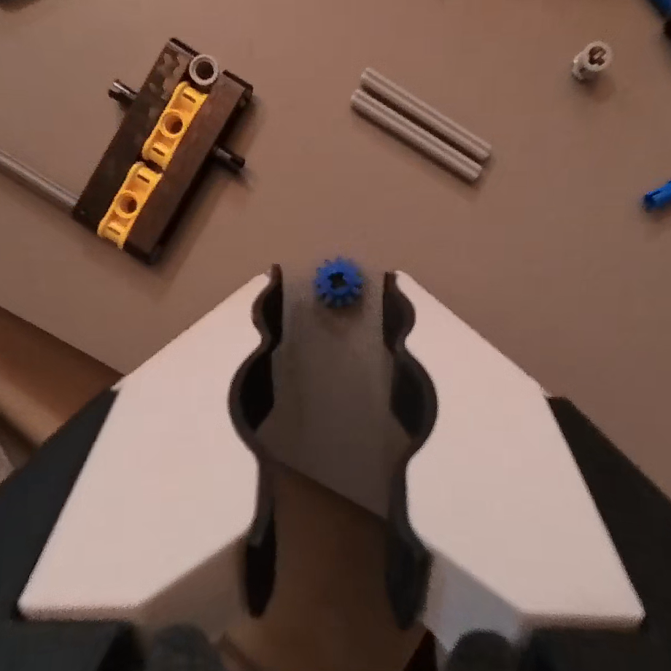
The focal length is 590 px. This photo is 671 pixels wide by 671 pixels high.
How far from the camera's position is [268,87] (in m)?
0.16

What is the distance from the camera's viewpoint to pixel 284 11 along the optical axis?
0.511 feet

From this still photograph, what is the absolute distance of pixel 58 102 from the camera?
16.0 cm

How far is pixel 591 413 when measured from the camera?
0.17 metres

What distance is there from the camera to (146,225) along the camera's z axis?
0.16 m

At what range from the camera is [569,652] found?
0.06 metres

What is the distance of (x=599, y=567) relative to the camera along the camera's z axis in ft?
0.22

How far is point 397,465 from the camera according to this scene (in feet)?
0.55

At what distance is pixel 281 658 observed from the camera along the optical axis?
0.19m
